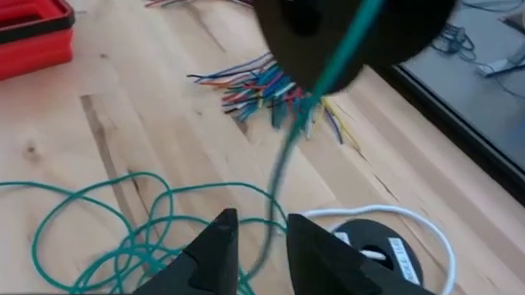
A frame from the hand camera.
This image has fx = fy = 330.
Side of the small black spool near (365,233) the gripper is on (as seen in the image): left
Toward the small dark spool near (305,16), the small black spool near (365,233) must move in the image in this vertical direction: up.
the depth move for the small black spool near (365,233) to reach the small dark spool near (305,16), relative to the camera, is closer
